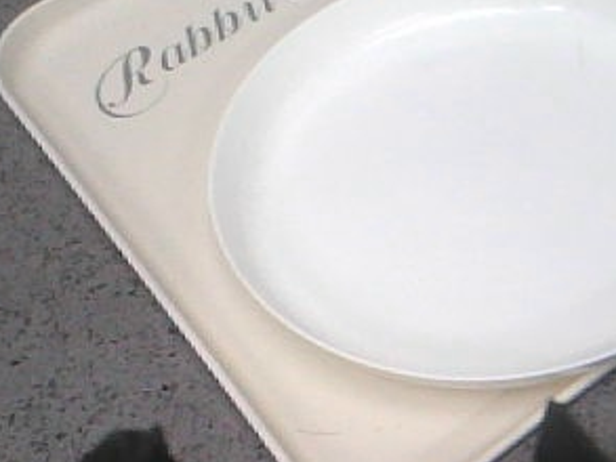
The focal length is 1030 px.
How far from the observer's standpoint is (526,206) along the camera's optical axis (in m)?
0.347

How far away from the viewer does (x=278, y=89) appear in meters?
0.382

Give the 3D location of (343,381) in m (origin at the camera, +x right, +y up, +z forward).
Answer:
(0.011, -0.048, 0.325)

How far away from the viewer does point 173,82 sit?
0.414 metres

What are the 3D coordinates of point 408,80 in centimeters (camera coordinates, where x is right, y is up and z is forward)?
(3.8, 5.6, 38.8)

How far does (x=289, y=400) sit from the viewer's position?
0.324 m

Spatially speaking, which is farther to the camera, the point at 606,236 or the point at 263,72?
the point at 263,72

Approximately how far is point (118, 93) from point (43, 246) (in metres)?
0.073

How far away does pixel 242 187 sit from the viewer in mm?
360

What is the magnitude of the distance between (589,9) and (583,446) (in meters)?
0.305

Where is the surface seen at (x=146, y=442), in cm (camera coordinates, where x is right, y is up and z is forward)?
(-1.8, -2.3, 11.3)

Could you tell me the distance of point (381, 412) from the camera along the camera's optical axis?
317 millimetres

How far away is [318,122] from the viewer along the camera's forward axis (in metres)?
0.381

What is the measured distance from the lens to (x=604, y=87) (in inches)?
14.56

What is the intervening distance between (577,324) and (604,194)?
5.3 centimetres

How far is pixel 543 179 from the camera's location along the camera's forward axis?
35.2 centimetres

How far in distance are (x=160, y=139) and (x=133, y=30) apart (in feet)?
0.204

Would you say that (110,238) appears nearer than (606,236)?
No

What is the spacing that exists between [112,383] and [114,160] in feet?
0.310

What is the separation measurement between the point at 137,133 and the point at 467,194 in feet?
0.432
